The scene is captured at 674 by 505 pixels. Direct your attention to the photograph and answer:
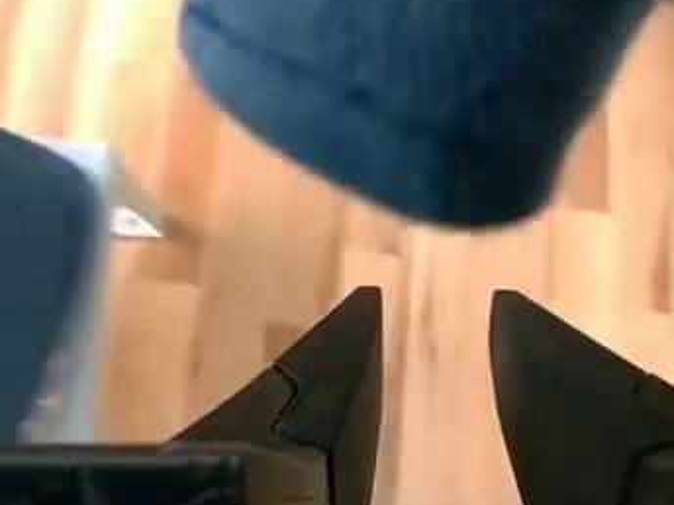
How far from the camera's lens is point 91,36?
1.348 feet

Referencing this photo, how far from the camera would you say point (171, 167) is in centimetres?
40.2

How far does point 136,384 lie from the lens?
0.382 metres

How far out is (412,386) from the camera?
39.2cm

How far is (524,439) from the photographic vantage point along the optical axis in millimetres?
88

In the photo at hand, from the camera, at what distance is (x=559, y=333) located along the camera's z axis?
0.278ft

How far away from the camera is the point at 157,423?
1.244 feet

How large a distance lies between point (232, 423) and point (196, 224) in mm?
344

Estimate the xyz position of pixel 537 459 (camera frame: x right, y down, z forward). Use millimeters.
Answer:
(26, 27, 83)

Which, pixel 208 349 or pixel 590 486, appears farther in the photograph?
pixel 208 349

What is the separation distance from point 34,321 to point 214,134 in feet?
0.747

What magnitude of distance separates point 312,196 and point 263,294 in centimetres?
6.9

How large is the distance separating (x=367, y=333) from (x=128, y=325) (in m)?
0.327

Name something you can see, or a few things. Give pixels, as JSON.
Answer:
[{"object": "cap", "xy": [433, 38]}]

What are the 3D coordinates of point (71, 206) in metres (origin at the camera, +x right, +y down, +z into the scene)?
(-0.092, -0.016, 0.226)

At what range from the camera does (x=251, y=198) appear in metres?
0.403

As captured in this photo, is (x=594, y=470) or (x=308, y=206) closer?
(x=594, y=470)
